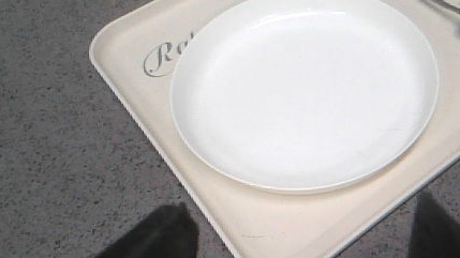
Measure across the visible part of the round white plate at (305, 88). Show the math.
True span ~ 18.3 cm
Edges: (171, 90), (436, 90)
Span in the image = 436 - 171 = 265 px
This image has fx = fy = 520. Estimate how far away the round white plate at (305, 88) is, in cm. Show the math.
Distance = focal length * true span / span in the image = 520 * 18.3 / 265 = 35.9 cm
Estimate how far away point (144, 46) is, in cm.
42.3
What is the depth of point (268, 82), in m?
0.386
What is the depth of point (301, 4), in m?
0.423
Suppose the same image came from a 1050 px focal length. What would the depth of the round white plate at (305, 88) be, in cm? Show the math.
Distance = focal length * true span / span in the image = 1050 * 18.3 / 265 = 72.5 cm
